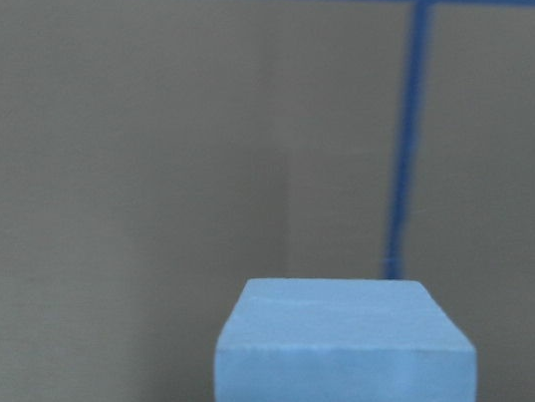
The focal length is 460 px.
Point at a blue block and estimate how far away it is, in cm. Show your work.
Location: (306, 344)
Opposite edges: (217, 345), (471, 345)
Size in pixels = 471 − 217 = 254 px
Physical size ≈ 6.1 cm
Distance = focal length × physical size / size in pixels = 460 × 6.1 / 254 = 11.0 cm
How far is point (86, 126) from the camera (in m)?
0.26
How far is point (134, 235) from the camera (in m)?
0.26
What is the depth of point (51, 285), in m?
0.26
